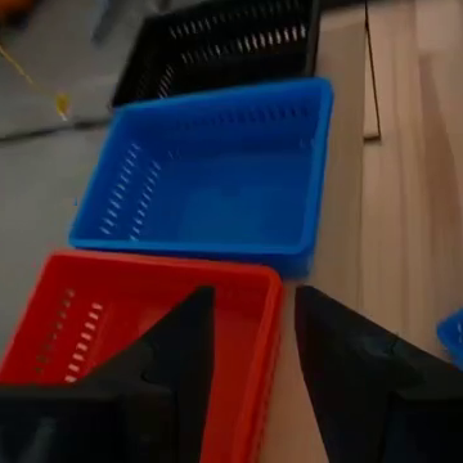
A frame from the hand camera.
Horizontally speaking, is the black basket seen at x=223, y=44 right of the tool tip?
no
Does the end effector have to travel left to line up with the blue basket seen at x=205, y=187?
yes
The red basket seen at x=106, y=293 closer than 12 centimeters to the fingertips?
no
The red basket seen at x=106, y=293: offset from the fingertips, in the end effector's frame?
left: 9.0 centimeters, down: 7.7 centimeters, forward: 15.3 centimeters
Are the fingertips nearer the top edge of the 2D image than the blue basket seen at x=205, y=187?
no
